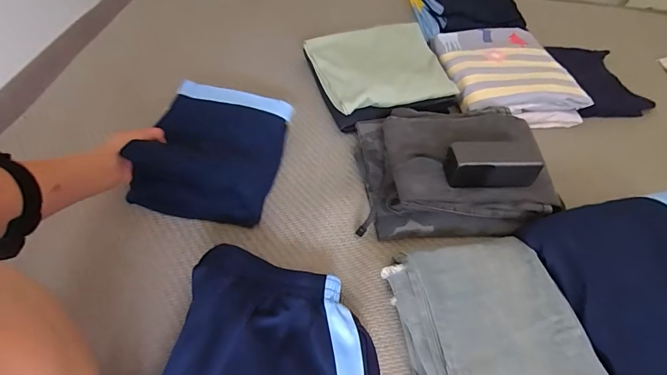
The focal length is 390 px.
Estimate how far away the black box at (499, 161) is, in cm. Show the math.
Opposite edges: (443, 165), (543, 164)
Actual size ≈ 15.5 cm
Size in the image = √((543 - 443)² + (165 - 164)²) = 100 px
Depth = focal length · actual size / size in the image = 390 · 15.5 / 100 = 60.5 cm
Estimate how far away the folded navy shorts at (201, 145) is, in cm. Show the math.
Opposite edges: (120, 151), (272, 184)
Actual size ≈ 25.5 cm
Size in the image = √((272 - 120)² + (184 - 151)²) = 156 px
Depth = focal length · actual size / size in the image = 390 · 25.5 / 156 = 63.8 cm
